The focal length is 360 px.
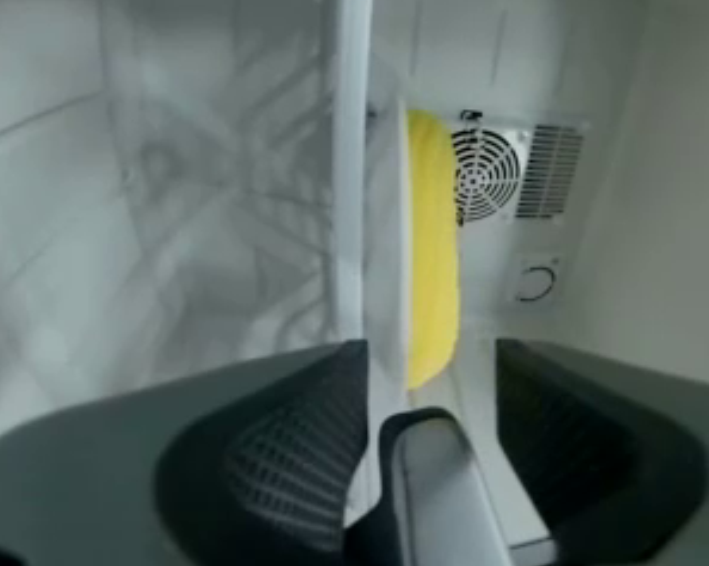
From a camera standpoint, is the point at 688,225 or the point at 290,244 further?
the point at 290,244

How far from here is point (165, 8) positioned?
187 mm

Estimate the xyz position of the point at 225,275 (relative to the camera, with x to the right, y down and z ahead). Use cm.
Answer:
(-11.5, -0.3, 33.4)

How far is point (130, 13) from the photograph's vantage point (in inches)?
7.11

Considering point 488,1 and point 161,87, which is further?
point 161,87

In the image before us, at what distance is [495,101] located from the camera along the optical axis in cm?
21.9

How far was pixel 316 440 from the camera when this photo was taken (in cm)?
9.9

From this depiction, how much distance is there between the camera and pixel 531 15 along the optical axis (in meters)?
0.175

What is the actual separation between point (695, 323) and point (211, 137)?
1.196 ft

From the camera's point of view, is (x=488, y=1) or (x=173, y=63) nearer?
(x=488, y=1)

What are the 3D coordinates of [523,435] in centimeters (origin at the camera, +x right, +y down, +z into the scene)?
(4.3, 4.4, 9.3)

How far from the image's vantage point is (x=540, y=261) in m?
0.315

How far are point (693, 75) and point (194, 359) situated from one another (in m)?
0.450

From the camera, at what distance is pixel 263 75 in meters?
0.216

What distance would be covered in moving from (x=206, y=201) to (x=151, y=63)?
111 millimetres

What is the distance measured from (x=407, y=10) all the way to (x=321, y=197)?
15.0 cm

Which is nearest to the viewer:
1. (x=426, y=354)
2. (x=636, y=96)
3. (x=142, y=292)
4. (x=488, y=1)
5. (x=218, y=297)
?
(x=426, y=354)

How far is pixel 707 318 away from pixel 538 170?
16.9 centimetres

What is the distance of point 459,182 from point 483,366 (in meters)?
0.176

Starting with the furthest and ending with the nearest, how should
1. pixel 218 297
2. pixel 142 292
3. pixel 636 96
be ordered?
pixel 218 297
pixel 142 292
pixel 636 96

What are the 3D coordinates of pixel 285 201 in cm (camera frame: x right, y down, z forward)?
(-5.5, -6.1, 28.0)

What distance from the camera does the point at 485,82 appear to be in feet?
0.688

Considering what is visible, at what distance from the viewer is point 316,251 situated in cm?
31.0
